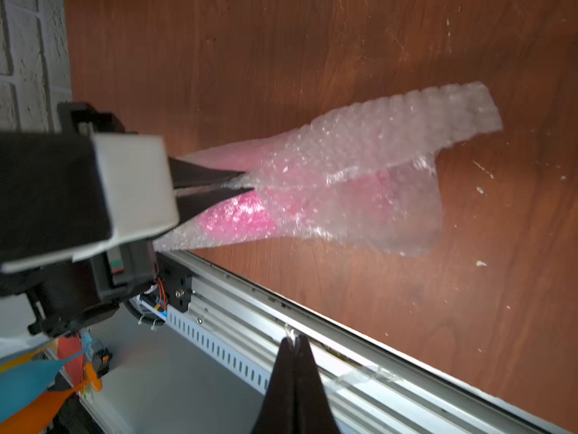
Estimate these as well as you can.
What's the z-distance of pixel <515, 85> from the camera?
6.4 inches

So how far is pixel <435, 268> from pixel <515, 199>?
3.0 inches

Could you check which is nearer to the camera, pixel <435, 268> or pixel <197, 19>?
Pixel <435, 268>

